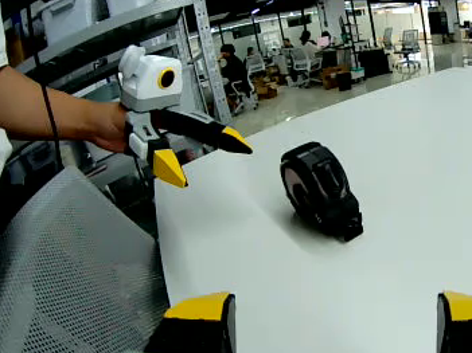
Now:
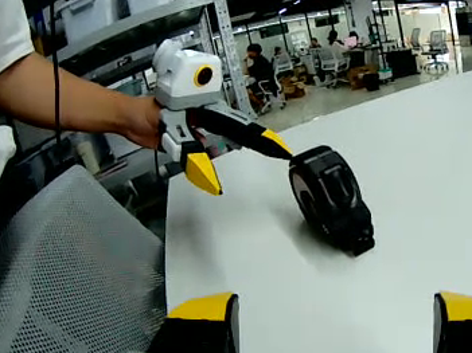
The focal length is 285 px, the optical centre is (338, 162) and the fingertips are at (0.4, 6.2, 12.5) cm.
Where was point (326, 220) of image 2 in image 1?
[319, 210]
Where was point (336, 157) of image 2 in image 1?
[326, 152]
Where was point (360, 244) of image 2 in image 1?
[350, 230]
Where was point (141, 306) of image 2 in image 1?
[139, 305]
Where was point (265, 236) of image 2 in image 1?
[259, 229]
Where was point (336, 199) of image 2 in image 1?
[328, 190]
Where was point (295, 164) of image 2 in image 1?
[287, 159]
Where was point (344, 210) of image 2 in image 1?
[336, 200]
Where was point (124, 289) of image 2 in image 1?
[121, 288]
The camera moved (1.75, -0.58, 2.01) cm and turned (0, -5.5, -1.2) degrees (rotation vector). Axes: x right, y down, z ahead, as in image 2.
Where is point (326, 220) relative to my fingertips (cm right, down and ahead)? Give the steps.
Match in image 1: (319, 210)
Lens distortion: small
With the camera's turn undone = (319, 210) rotated by (0, 5.5, 1.2) degrees = (345, 210)
Parallax in x = 345 - 326 = 19 px
Pixels from centre = 345 - 338 = 7 px
Depth = (focal length * move right - pixels from centre * move ahead) / parallax = (285 * 1.75 - 7 * 2.01) / 19 = (498.75 - 14.07) / 19 = 484.68 / 19 = 25.5 cm
Right of the camera = (x - centre x) * depth / focal length = (326 - 338) * 25.5 / 285 = -1.1 cm
Down from the camera = (y - centre y) * depth / focal length = (220 - 162) * 25.5 / 285 = 5.2 cm
From the fingertips = (right, down, depth) - fingertips = (-1.1, 5.2, 25.5) - (0.4, 6.2, 12.5) = (-1.5, -1.0, 13.0) cm
Between the fingers? no
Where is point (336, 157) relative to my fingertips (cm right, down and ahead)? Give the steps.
Match in image 1: (326, 152)
Lens distortion: small
With the camera's turn undone = (326, 152) rotated by (0, 5.5, 1.2) degrees = (354, 152)
Parallax in x = 354 - 336 = 18 px
Pixels from centre = 354 - 338 = 16 px
Depth = (focal length * move right - pixels from centre * move ahead) / parallax = (285 * 1.75 - 16 * 2.01) / 18 = (498.75 - 32.16) / 18 = 466.59 / 18 = 25.9 cm
Right of the camera = (x - centre x) * depth / focal length = (336 - 338) * 25.9 / 285 = -0.2 cm
Down from the camera = (y - centre y) * depth / focal length = (157 - 162) * 25.9 / 285 = -0.5 cm
From the fingertips = (right, down, depth) - fingertips = (-0.2, -0.5, 25.9) - (0.4, 6.2, 12.5) = (-0.6, -6.7, 13.4) cm
Between the fingers? no
